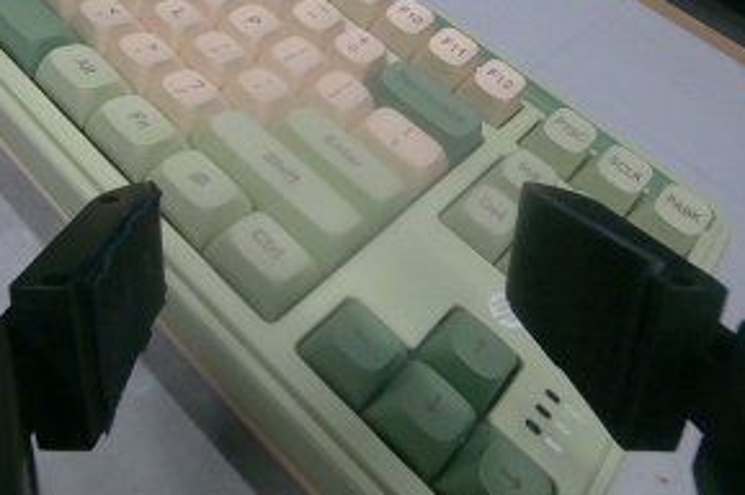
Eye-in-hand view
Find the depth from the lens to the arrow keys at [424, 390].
around 11.4cm

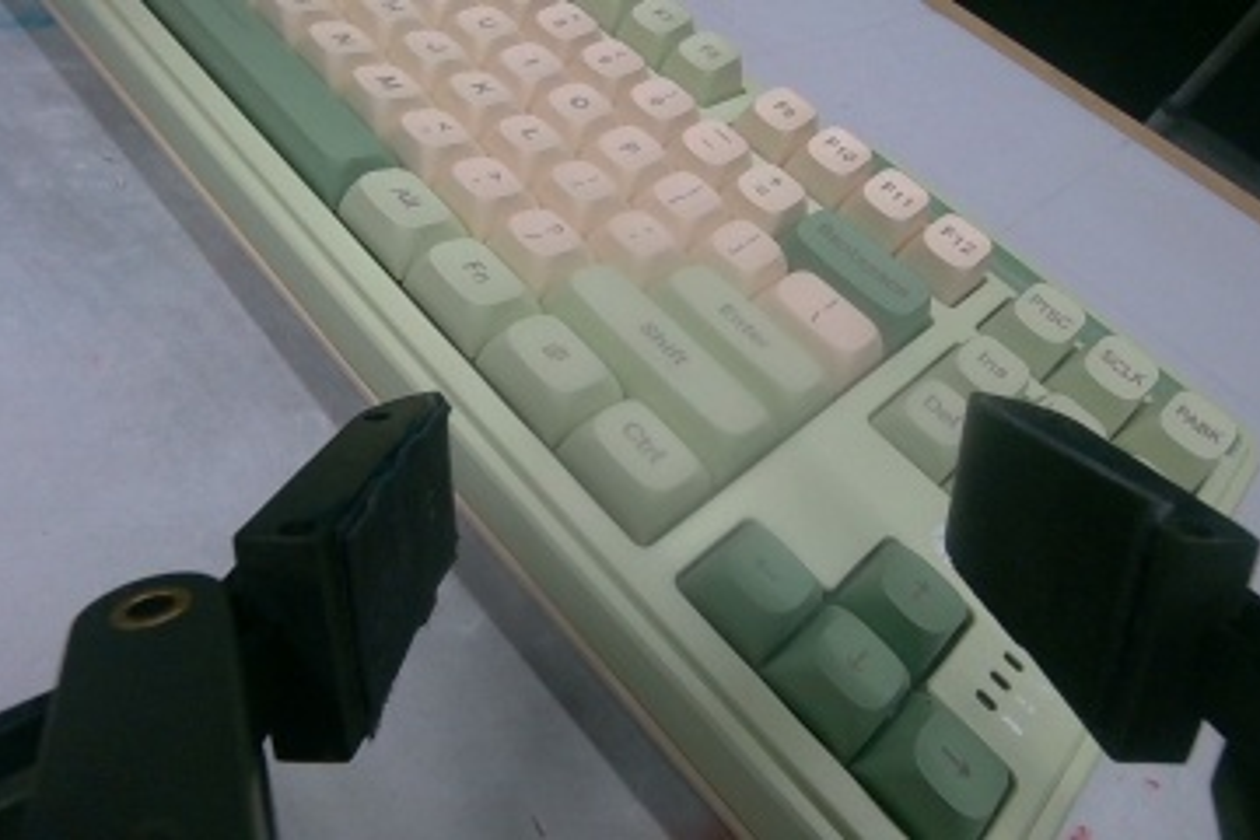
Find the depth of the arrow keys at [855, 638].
around 11.7cm

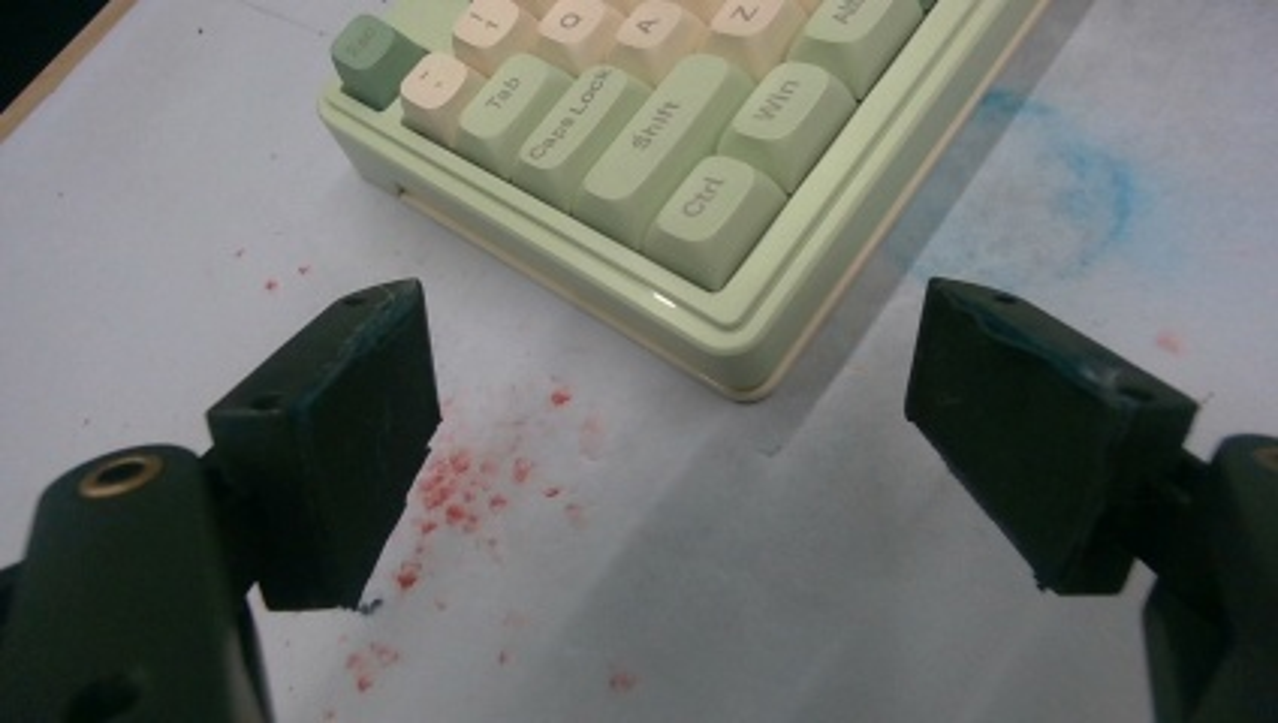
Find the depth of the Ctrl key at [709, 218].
around 11.4cm

